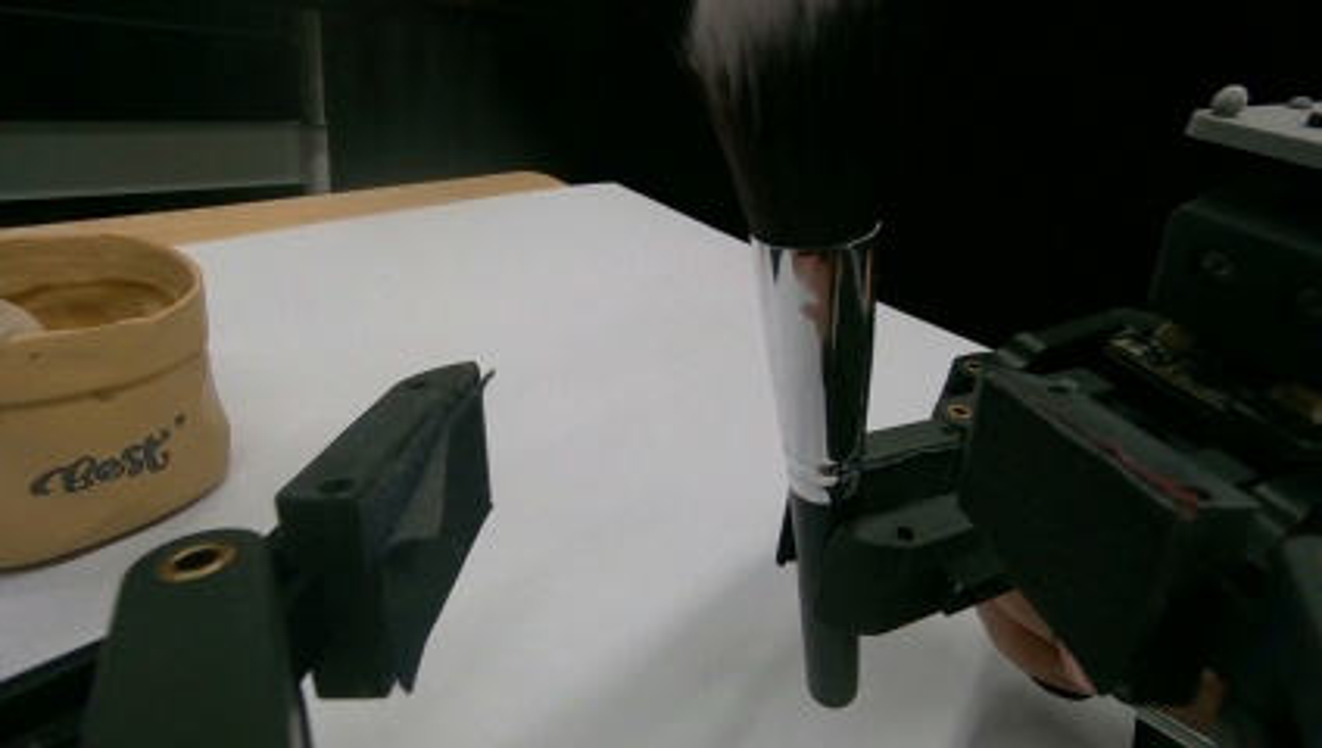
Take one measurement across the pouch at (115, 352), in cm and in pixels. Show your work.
Real size ≈ 9.9 cm
Edge pixels: (115, 235), (115, 540)
Apparent size = 540 - 235 = 305 px
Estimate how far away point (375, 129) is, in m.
2.00
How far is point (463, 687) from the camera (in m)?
0.20
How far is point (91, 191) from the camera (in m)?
1.40
